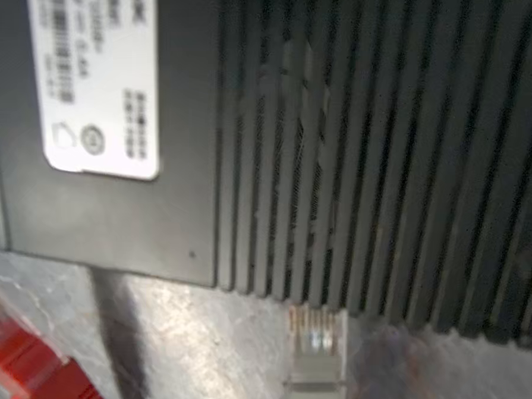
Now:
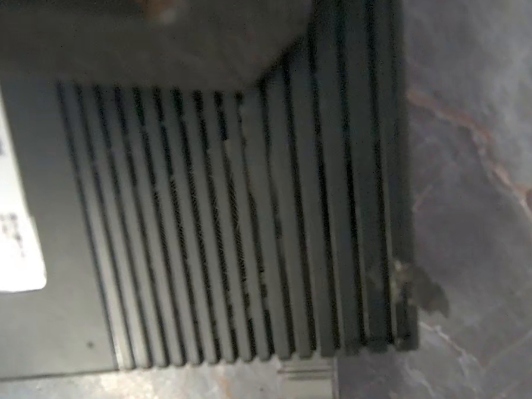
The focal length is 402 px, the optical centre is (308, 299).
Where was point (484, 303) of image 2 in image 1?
out of view
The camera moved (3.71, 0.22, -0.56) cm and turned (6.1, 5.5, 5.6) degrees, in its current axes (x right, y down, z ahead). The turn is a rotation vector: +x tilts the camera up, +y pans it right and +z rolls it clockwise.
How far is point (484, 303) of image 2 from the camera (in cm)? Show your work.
Same point in image 1: out of view, so can't triangulate
Depth ≈ 8.8 cm
